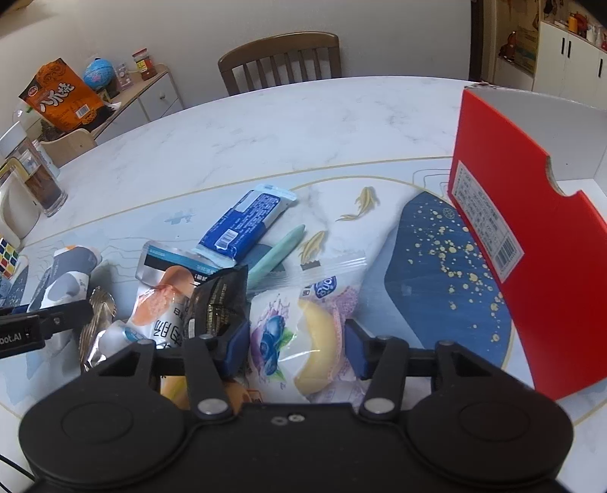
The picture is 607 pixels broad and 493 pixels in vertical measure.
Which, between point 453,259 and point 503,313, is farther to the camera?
point 453,259

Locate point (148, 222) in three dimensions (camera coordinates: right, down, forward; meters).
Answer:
(-0.170, -0.042, 0.291)

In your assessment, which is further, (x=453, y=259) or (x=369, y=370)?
(x=453, y=259)

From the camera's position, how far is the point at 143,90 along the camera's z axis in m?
0.741

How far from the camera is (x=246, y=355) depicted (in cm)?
13.5

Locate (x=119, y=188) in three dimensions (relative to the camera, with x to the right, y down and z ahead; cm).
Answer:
(-27.1, -10.9, 36.2)

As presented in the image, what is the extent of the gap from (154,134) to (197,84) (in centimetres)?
71.7

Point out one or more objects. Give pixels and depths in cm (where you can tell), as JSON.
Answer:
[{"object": "black snack packet", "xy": [216, 300], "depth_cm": 16.6}, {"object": "colour cube", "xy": [8, 258]}, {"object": "blue wrapper", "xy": [247, 220], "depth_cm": 23.9}, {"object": "orange-and-white pouch", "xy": [159, 307], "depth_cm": 18.4}, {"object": "clear pastry packet", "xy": [300, 334]}, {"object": "tall open red box", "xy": [531, 235], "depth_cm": 12.7}]

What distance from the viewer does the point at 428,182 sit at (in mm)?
250

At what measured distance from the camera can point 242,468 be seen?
38 millimetres

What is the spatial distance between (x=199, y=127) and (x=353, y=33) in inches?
32.97

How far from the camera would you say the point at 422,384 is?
14.6 centimetres

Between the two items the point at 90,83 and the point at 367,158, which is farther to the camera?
the point at 90,83

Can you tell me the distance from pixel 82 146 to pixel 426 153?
765 millimetres

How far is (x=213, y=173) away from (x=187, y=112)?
0.922 feet

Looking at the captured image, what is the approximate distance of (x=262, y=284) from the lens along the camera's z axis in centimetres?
21.4

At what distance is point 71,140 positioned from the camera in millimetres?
512

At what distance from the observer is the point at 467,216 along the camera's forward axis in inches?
8.11
